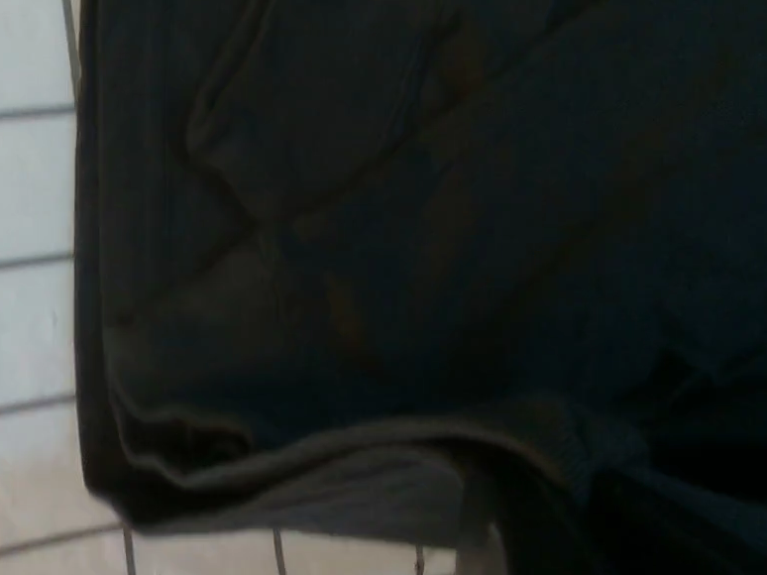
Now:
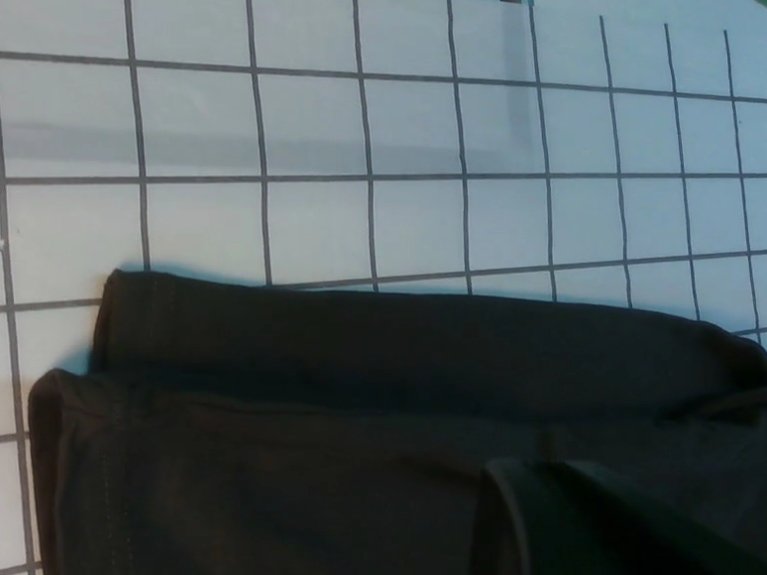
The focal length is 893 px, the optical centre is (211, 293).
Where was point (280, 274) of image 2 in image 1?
out of view
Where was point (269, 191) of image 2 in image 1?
out of view
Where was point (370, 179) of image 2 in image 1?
out of view
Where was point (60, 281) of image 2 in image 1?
out of view
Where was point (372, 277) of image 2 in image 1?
out of view
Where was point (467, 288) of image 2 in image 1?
out of view
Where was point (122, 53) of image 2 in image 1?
out of view
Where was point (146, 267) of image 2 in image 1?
out of view
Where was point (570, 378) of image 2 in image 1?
out of view
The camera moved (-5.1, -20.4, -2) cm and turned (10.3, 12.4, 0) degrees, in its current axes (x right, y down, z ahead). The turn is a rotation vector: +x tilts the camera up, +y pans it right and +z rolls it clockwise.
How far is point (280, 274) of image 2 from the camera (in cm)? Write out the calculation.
Match in image 1: out of view, so can't triangulate
Depth ≈ 31.4 cm
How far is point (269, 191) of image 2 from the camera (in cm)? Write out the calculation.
Match in image 1: out of view, so can't triangulate
Depth ≈ 31.4 cm
